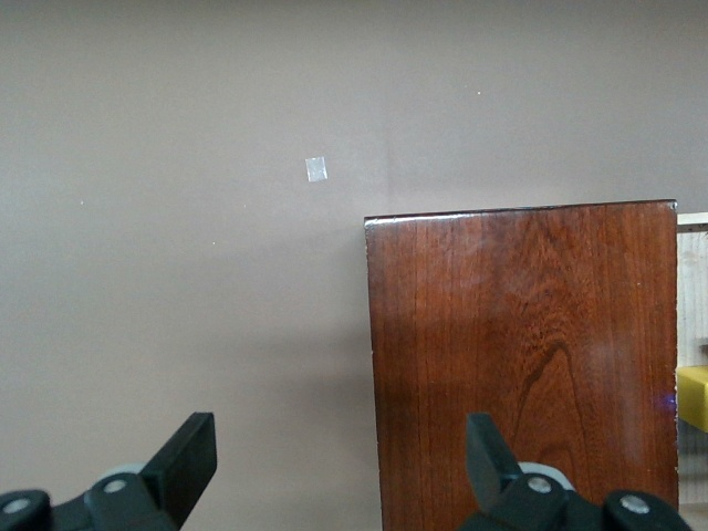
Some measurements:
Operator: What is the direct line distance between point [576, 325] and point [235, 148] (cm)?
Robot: 45.0 cm
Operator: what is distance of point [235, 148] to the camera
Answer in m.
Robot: 0.561 m
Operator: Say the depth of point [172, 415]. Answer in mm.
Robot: 588 mm
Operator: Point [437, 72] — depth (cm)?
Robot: 54.8 cm
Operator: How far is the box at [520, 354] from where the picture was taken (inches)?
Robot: 14.2 in
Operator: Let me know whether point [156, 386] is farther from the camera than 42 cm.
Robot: yep
